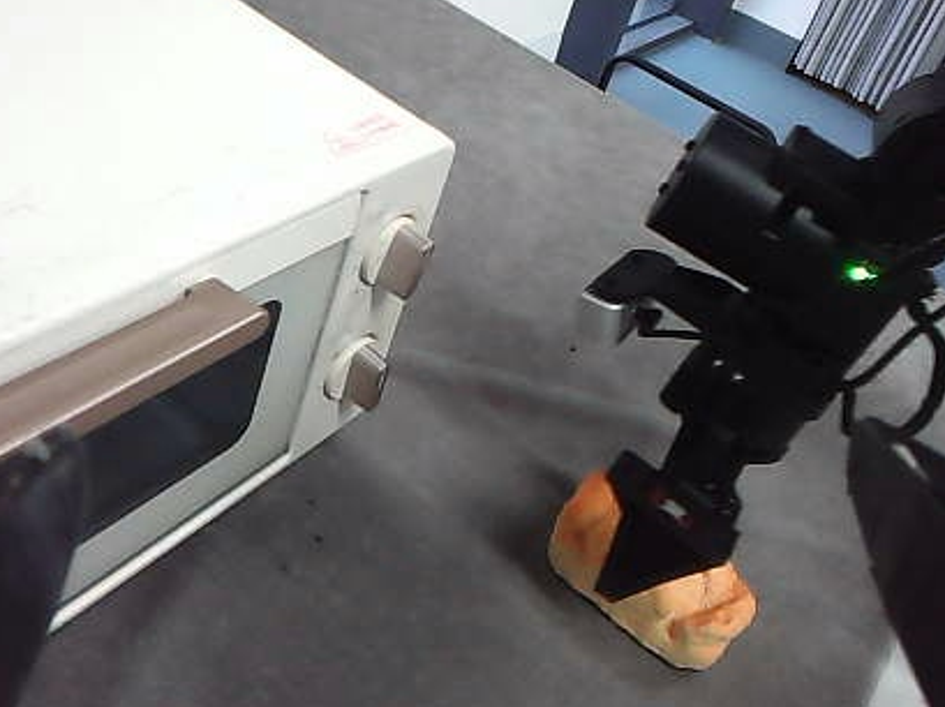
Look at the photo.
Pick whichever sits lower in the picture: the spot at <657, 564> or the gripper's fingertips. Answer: The spot at <657, 564>.
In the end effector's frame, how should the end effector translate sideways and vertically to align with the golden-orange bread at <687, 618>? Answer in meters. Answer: Right by 0.104 meters, down by 0.296 meters.
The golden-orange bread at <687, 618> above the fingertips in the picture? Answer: No.
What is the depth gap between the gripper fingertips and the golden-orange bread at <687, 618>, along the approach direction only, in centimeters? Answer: About 30.2 centimeters.
